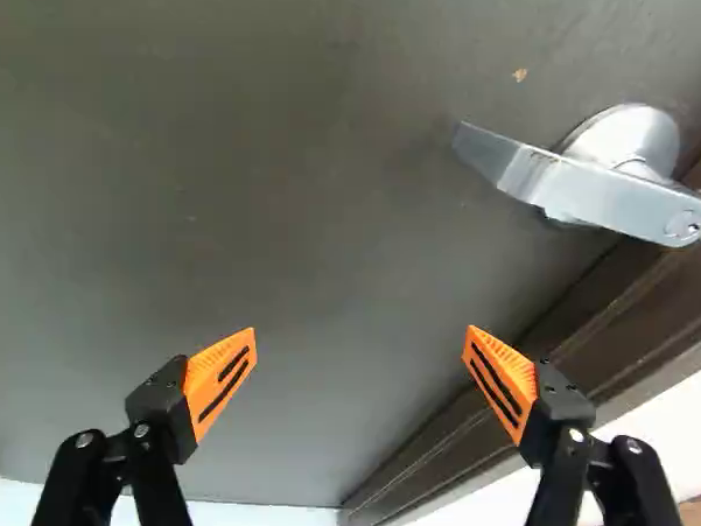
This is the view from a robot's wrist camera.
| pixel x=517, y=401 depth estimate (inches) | 5 |
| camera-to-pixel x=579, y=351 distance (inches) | 10 |
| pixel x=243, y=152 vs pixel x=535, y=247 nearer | pixel x=243, y=152 |
